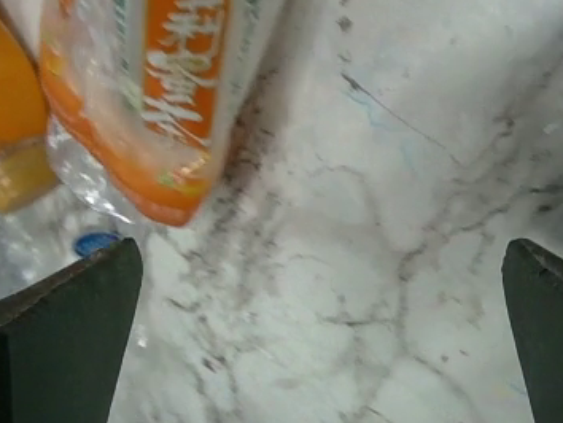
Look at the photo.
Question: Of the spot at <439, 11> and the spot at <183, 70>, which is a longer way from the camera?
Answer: the spot at <183, 70>

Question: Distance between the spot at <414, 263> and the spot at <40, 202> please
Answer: 10.9 inches

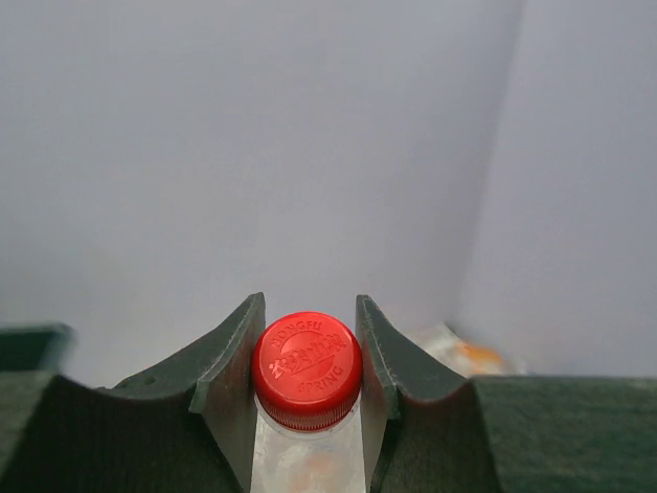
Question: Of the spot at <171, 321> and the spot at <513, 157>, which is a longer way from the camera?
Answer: the spot at <513, 157>

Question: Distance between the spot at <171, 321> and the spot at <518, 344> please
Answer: 28.2 inches

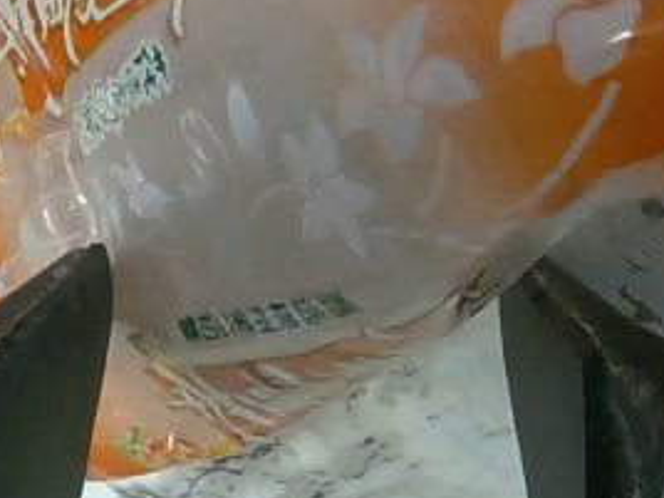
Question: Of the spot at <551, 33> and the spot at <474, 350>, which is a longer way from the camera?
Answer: the spot at <474, 350>

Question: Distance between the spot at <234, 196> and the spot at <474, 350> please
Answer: 2.5 inches

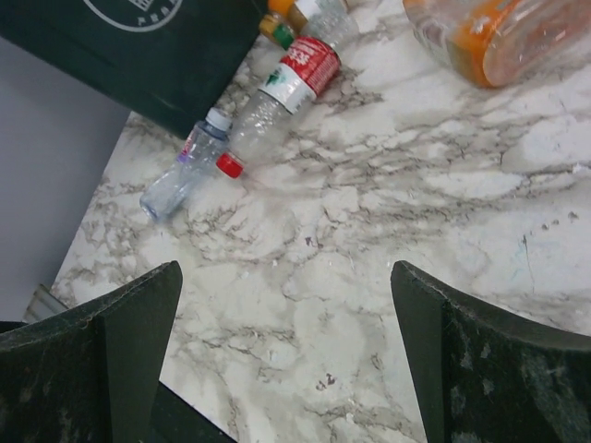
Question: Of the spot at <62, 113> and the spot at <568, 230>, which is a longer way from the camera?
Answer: the spot at <62, 113>

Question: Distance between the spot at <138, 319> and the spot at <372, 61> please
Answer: 15.5 inches

